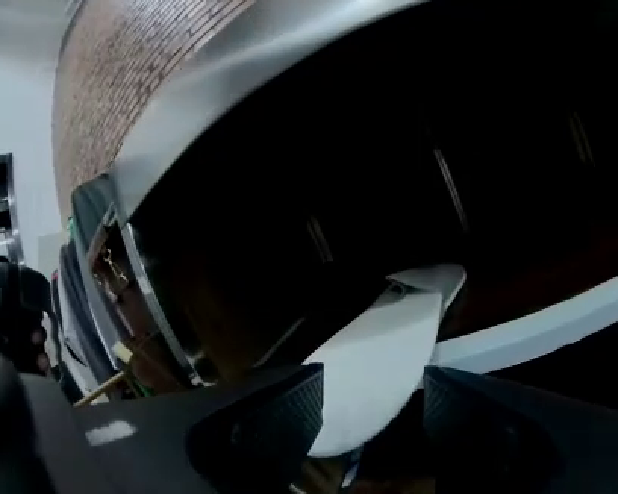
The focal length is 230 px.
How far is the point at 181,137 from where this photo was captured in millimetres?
195

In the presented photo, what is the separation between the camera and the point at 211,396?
58 millimetres

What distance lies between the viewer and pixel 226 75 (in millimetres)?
161

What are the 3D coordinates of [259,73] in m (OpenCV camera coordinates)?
(-0.042, -0.123, 0.149)

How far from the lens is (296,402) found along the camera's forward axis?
75mm

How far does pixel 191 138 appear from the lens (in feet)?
0.62

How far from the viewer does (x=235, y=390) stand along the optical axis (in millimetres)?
63

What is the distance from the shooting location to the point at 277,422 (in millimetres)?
65

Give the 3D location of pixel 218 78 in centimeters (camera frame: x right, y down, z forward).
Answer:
(-7.9, -13.2, 16.5)

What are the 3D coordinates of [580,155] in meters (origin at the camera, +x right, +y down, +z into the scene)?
(0.594, -0.233, 0.269)

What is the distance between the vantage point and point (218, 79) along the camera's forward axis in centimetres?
16.5

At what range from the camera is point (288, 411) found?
7.0cm
